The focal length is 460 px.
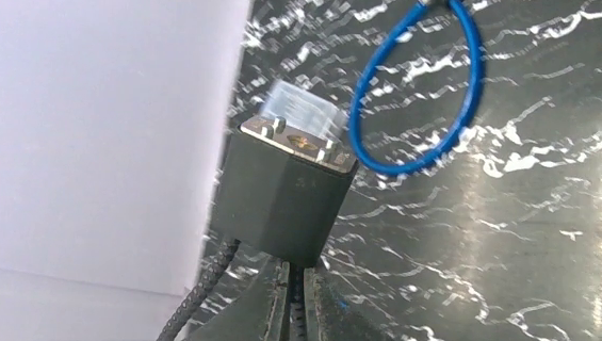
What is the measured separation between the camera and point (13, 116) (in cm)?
62.3

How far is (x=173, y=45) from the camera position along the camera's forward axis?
0.805 metres

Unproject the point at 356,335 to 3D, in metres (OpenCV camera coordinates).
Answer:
(0.010, 0.030, 0.081)

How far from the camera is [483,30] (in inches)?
20.48

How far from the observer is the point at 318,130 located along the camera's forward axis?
61.2 centimetres

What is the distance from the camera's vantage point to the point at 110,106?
71.9 centimetres

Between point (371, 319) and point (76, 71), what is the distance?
1.784ft

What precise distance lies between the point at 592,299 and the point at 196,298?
1.173ft

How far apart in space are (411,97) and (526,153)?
0.163 m

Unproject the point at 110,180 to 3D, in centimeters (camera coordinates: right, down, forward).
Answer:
(-29.3, 1.6, 70.9)

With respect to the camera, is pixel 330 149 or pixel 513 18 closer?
pixel 330 149

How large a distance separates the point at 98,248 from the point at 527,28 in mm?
635

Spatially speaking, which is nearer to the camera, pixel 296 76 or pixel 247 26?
pixel 296 76

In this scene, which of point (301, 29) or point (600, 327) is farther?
point (301, 29)

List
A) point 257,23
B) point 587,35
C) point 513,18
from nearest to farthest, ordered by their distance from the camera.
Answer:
point 587,35
point 513,18
point 257,23

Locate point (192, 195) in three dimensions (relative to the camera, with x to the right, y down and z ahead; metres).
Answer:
(-0.190, 0.045, 0.809)

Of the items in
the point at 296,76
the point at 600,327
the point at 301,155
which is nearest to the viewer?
the point at 301,155

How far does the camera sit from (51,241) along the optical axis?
643 millimetres

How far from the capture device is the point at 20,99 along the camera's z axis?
63.1 cm

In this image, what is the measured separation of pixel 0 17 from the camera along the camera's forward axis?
24.49 inches

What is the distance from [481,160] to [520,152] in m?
0.039

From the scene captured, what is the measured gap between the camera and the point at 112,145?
71.6cm

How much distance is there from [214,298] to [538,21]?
577 mm
